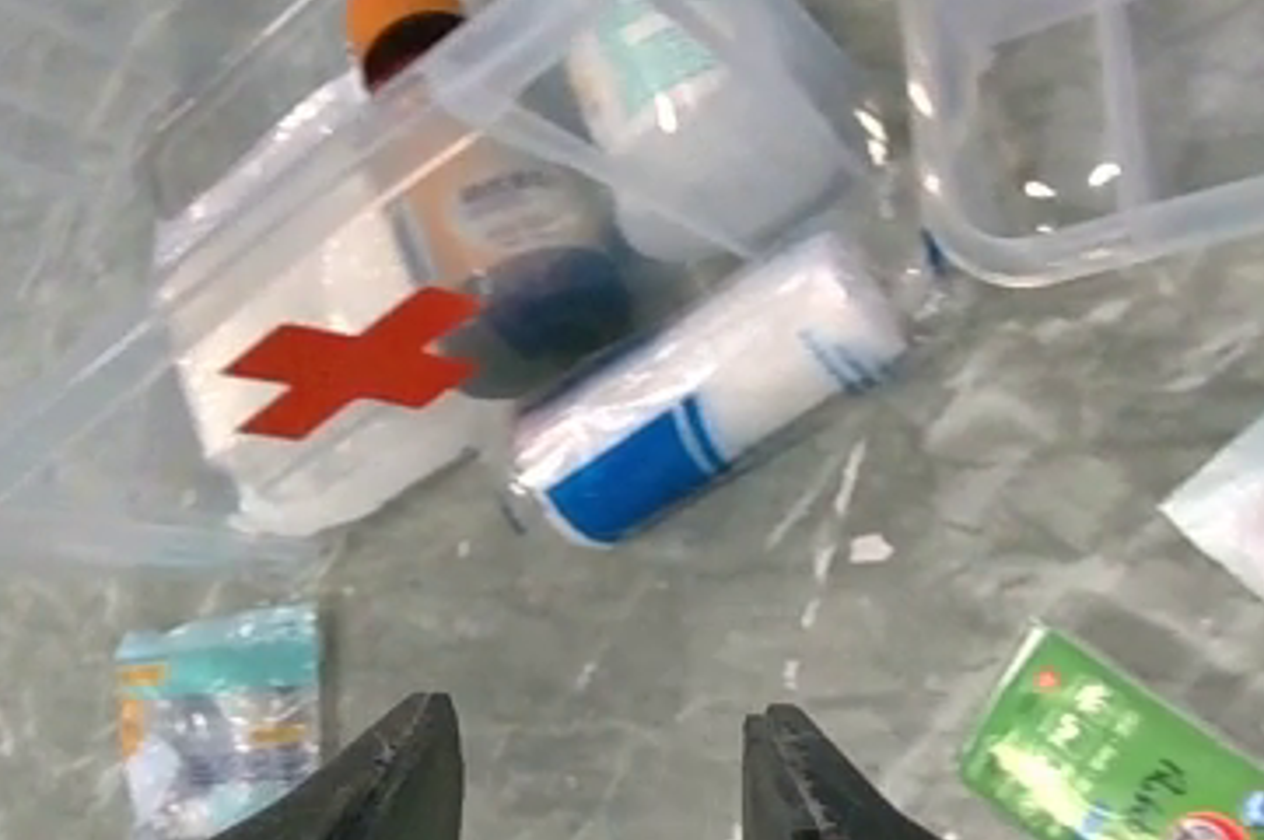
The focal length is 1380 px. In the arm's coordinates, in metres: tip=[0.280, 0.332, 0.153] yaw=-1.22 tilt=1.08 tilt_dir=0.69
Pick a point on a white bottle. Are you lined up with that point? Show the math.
White bottle: pixel (702, 145)
Spot straight below the gripper: (982, 712)
Error right in the picture ≈ -0.037 m
Error up in the picture ≈ 0.101 m
Picture right, in the arm's axes = (cos(yaw), sin(yaw)) = (cos(-1.22), sin(-1.22)) = (0.344, -0.939)
Picture up, in the arm's axes = (-sin(yaw), cos(yaw)) = (0.939, 0.344)
Move = error right * picture right + error up * picture up = -0.037 * (0.344, -0.939) + 0.101 * (0.939, 0.344) = (0.082, 0.069) m
Goal = tip + move = (0.280, 0.332) + (0.082, 0.069) = (0.362, 0.401) m
Distance to move = sqrt(0.082^2 + 0.069^2) = 0.107 m
Lined up (within 0.02 m)? 0.107 >= 0.02, so no
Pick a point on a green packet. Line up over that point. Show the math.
Green packet: pixel (1136, 792)
Spot straight below the gripper: (982, 712)
Error right in the picture ≈ 0.027 m
Error up in the picture ≈ -0.014 m
Picture right, in the arm's axes = (cos(yaw), sin(yaw)) = (cos(-1.22), sin(-1.22)) = (0.344, -0.939)
Picture up, in the arm's axes = (-sin(yaw), cos(yaw)) = (0.939, 0.344)
Move = error right * picture right + error up * picture up = 0.027 * (0.344, -0.939) + (-0.014) * (0.939, 0.344) = (-0.004, -0.030) m
Goal = tip + move = (0.280, 0.332) + (-0.004, -0.030) = (0.276, 0.302) m
Distance to move = sqrt((-0.004)^2 + (-0.030)^2) = 0.030 m
Lined up before moving (within 0.02 m)? 0.030 >= 0.02, so no
